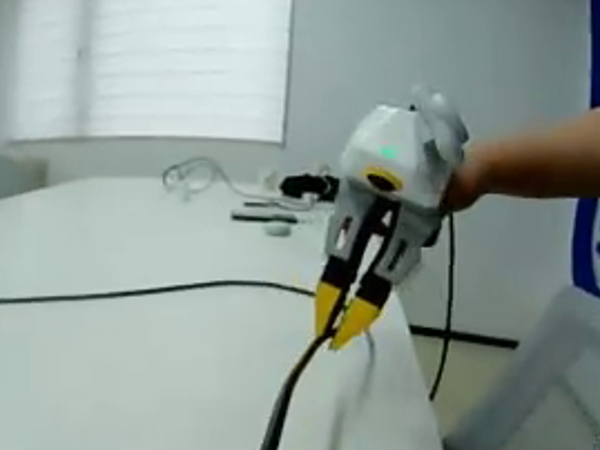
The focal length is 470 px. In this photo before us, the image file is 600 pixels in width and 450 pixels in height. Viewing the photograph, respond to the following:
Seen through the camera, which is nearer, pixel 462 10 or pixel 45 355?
pixel 45 355

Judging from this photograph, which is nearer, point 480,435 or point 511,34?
point 480,435

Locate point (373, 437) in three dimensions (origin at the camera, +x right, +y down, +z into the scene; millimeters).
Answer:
(60, 159, 333)

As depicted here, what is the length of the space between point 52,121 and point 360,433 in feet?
9.027

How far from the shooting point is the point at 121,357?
411 millimetres

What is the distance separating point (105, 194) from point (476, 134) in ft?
5.747

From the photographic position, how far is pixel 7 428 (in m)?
0.277

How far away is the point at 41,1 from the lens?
236.9 cm

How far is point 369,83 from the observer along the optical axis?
2.303 metres

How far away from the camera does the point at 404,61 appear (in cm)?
225.7

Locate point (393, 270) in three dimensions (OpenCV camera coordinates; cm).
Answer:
(7.1, 3.2, 35.3)

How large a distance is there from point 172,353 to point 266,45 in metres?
2.184

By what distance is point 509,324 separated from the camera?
238.5 cm

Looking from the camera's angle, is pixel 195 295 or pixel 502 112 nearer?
pixel 195 295

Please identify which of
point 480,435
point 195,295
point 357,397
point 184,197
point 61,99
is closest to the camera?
point 480,435

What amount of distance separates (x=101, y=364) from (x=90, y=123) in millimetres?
2430

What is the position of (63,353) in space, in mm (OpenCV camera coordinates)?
(-228, 117, 404)

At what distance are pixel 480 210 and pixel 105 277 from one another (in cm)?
205.5

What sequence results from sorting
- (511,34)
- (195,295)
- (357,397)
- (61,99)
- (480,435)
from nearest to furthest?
(480,435) → (357,397) → (195,295) → (511,34) → (61,99)

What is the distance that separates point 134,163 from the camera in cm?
250.2

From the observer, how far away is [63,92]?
8.087ft

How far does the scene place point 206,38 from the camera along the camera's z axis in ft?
7.725

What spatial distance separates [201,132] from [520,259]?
70.22 inches
